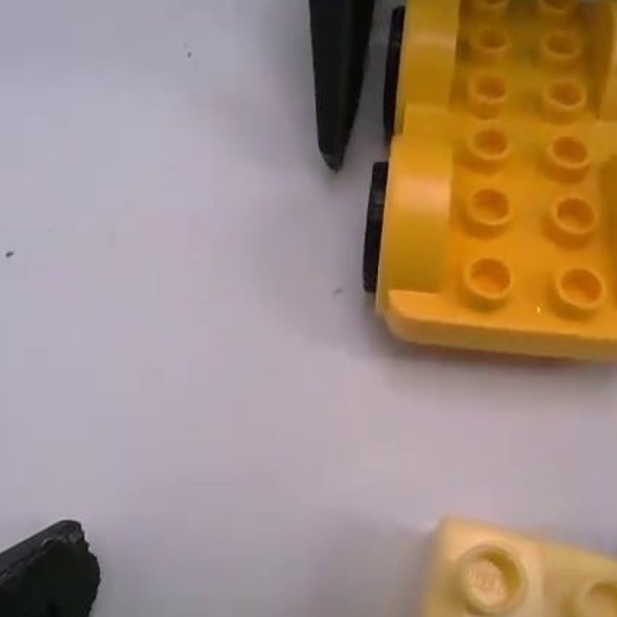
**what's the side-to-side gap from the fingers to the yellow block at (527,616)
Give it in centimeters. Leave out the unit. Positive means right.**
2.3

